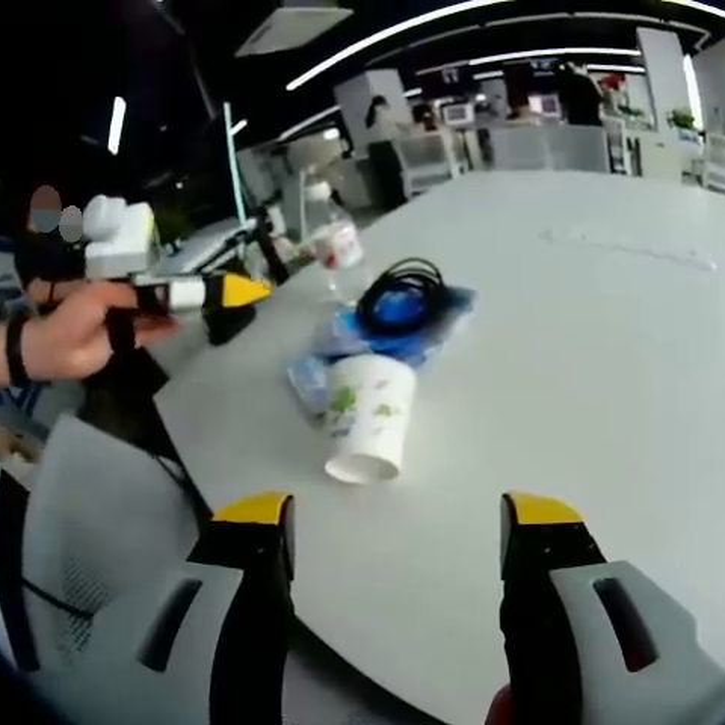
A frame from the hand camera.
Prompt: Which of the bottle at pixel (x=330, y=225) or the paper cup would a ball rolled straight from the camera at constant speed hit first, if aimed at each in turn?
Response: the paper cup

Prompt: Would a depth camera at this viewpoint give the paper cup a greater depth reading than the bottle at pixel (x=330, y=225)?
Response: no

